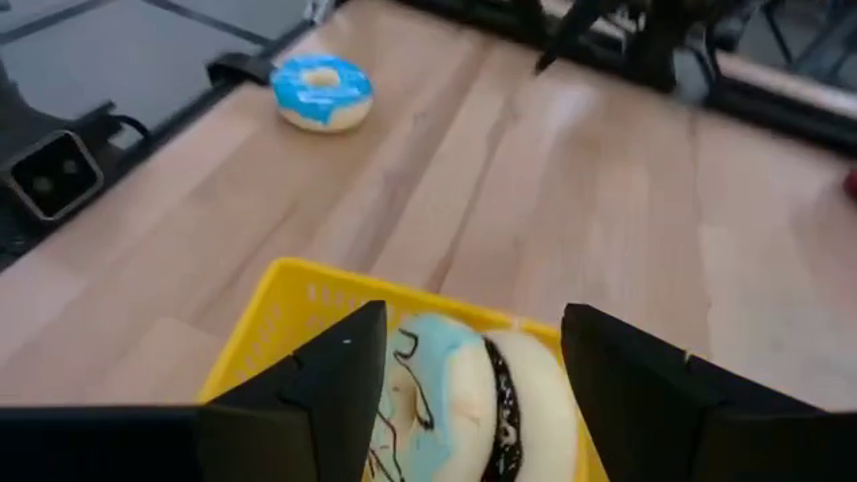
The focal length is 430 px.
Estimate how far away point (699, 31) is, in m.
0.476
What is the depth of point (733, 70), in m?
0.563
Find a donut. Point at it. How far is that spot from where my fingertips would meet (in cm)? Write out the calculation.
Where the fingertips would meet: pixel (472, 318), depth ≈ 10.9 cm
Donut: pixel (319, 85), depth ≈ 35.3 cm
Forward = object depth − fingertip depth = 35.3 − 10.9 = 24.4 cm
Right of the fingertips ≈ -10.2 cm
Down from the fingertips ≈ -14.9 cm
Straight-line distance = √(forward² + right² + down²) = √(24.4² + (-10.2)² + (-14.9)²) = 30.4 cm
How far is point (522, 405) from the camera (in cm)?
16.3
